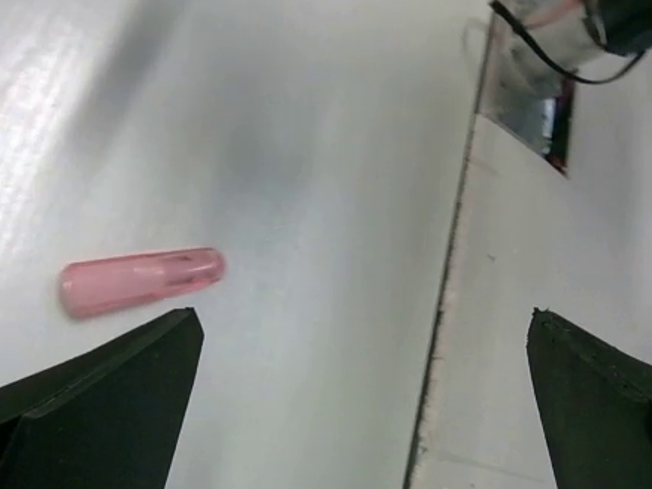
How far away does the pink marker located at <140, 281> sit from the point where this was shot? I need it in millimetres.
approx. 317 millimetres
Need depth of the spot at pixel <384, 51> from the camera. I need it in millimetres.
approx. 455 millimetres
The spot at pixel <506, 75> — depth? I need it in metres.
approx. 0.53 metres
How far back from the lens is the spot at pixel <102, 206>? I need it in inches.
approx. 13 inches
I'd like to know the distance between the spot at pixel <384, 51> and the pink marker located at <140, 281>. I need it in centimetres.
approx. 26 centimetres
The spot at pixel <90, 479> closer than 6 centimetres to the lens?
no
